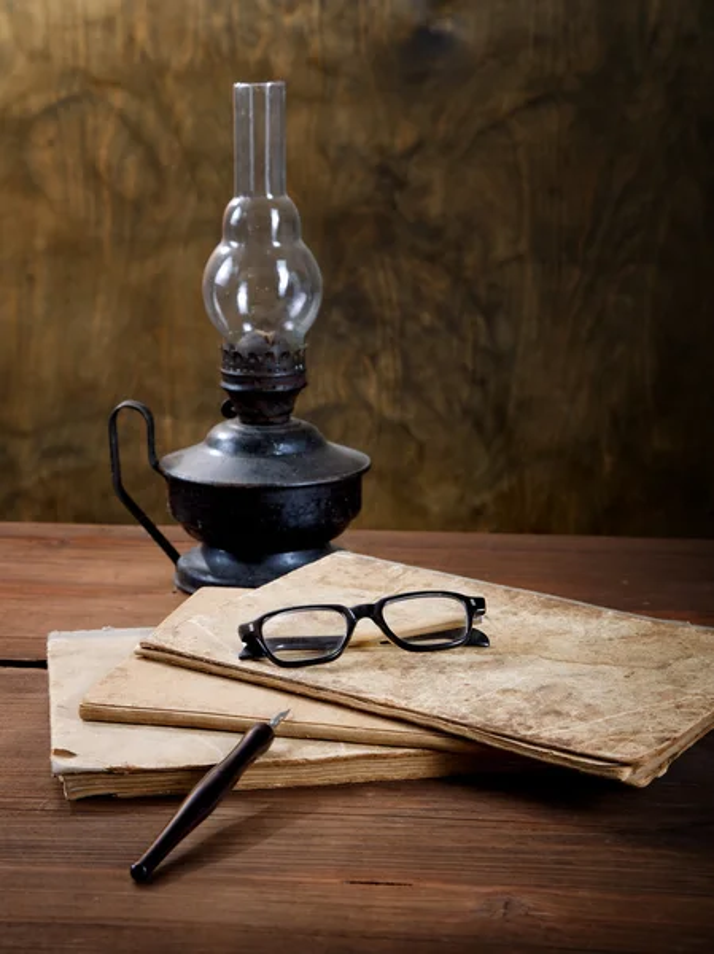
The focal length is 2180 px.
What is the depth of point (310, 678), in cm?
115.0
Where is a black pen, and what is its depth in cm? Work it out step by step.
Pixel: (207, 795)
Endpoints: (134, 880), (287, 709)
Span in the image = sqrt((287 - 134)**2 + (880 - 709)**2) = 229 px
Physical span ~ 11.0 cm
Distance from the camera = focal length * physical span / span in the image = 2180 * 11.0 / 229 = 104.7 cm
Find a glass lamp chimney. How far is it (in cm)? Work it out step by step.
Pixel: (261, 239)
Endpoints: (255, 353), (258, 83)
Span in the image = sqrt((258 - 255)**2 + (353 - 83)**2) = 270 px
Physical span ~ 18.2 cm
Distance from the camera = focal length * physical span / span in the image = 2180 * 18.2 / 270 = 146.9 cm
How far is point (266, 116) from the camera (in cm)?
146.7
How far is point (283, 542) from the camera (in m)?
1.404
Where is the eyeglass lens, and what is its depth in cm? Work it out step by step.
Pixel: (426, 619)
Endpoints: (384, 614), (466, 624)
Span in the image = sqrt((466 - 384)**2 + (624 - 614)**2) = 83 px
Physical span ~ 4.7 cm
Distance from the camera = focal length * physical span / span in the image = 2180 * 4.7 / 83 = 123.4 cm
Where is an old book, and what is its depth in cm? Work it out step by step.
Pixel: (191, 748)
Endpoints: (51, 713), (481, 770)
Span in the image = sqrt((481 - 51)**2 + (770 - 713)**2) = 434 px
Physical span ~ 21.9 cm
Distance from the camera = focal length * physical span / span in the image = 2180 * 21.9 / 434 = 110.0 cm
